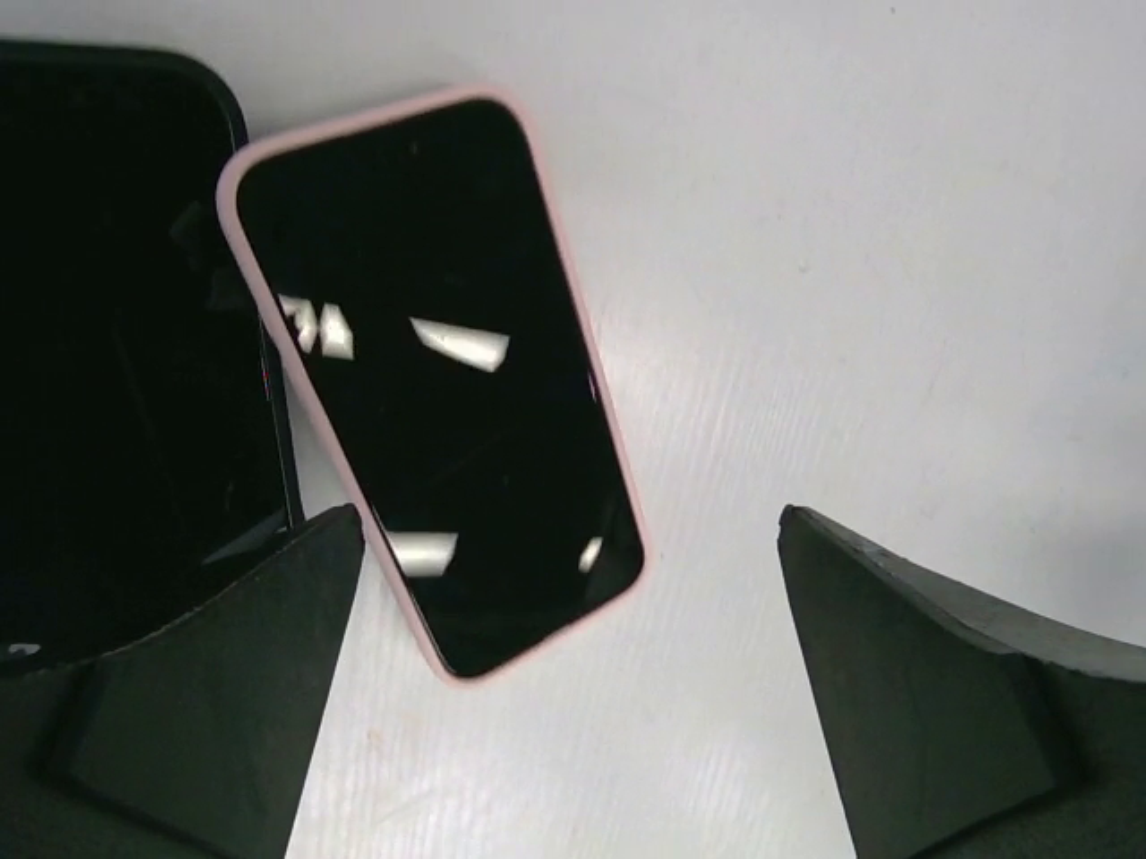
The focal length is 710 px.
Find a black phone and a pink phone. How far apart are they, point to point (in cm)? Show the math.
Black phone: pixel (124, 340), depth: about 15.2 cm
Pink phone: pixel (439, 358), depth: about 17.8 cm
Difference across the image: about 6.4 cm
Depth difference = 17.8 - 15.2 = 2.6 cm
Distance = sqrt(difference across the image^2 + depth difference^2) = sqrt(6.4^2 + 2.6^2) = 6.9 cm
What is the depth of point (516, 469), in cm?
19.4
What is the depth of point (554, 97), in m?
0.185
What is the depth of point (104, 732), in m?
0.069
